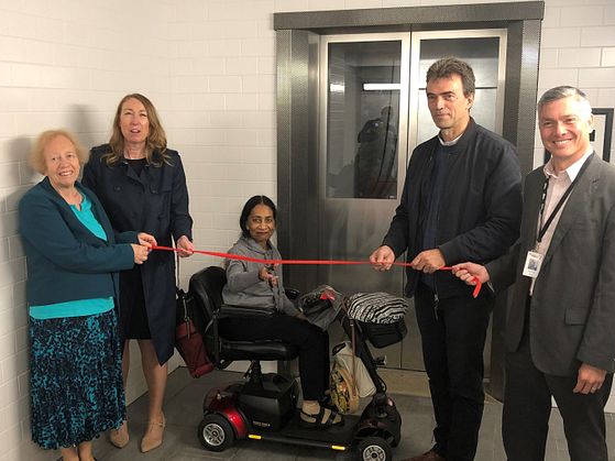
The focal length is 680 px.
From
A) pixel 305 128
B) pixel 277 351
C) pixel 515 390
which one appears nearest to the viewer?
pixel 515 390

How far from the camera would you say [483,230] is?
9.23 ft

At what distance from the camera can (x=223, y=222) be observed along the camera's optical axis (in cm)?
438

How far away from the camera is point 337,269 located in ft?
14.8

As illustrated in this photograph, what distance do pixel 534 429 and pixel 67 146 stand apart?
2.22 metres

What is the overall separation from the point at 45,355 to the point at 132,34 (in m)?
1.96

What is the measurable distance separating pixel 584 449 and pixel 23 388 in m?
2.41

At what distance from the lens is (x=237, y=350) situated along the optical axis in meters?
3.43

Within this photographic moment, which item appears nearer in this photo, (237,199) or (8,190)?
(8,190)

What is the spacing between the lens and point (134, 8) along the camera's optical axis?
13.1 feet

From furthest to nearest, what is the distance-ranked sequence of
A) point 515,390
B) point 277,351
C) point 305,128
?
point 305,128
point 277,351
point 515,390

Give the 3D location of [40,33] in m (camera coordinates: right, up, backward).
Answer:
(-1.24, 0.92, -3.19)

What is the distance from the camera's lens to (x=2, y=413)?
3036mm

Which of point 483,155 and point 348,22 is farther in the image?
point 348,22

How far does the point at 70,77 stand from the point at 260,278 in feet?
4.53

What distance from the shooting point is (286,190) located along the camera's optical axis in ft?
13.9

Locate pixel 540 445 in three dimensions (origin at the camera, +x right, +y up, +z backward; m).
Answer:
(0.89, -0.82, -2.60)

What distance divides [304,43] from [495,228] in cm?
189

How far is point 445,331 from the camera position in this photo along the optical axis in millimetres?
3053

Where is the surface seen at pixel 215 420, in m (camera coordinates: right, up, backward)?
(-0.47, -0.97, -3.48)

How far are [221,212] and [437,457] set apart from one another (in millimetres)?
2015

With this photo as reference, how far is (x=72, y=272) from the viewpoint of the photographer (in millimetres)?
2947
